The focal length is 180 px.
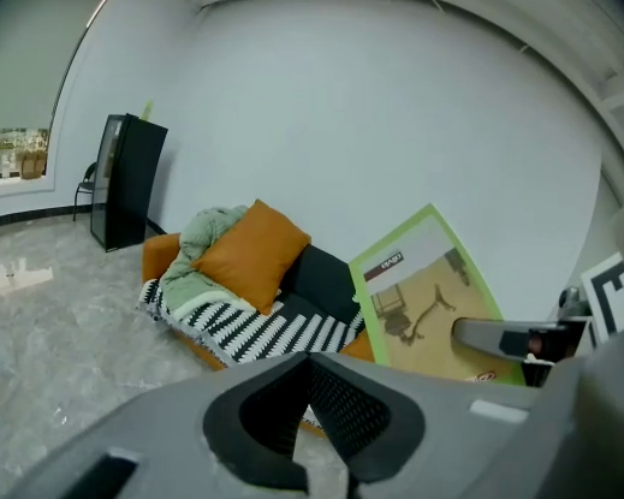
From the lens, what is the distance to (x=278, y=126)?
1.051 m

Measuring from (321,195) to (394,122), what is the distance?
1.968 ft

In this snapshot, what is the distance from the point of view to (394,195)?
3.024 ft

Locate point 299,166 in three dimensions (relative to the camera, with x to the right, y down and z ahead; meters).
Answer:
(-0.070, -0.500, 1.045)

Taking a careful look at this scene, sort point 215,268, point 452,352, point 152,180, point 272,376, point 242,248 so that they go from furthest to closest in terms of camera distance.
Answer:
point 152,180 → point 242,248 → point 215,268 → point 452,352 → point 272,376

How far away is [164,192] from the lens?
1430 millimetres

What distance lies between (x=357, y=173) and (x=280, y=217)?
48.6 cm

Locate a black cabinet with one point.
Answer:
[124,182]

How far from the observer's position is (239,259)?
0.731 meters

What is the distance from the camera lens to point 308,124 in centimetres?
100.0

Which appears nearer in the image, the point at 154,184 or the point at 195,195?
the point at 195,195

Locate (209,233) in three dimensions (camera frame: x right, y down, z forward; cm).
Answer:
(-47.1, -7.8, 77.2)

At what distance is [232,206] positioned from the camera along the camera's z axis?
1211 millimetres

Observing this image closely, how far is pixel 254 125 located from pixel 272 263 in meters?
0.991

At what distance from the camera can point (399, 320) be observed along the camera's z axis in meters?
0.207

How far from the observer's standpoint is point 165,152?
4.498ft

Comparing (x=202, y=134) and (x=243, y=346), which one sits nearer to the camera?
(x=243, y=346)

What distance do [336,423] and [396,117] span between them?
48.97 inches
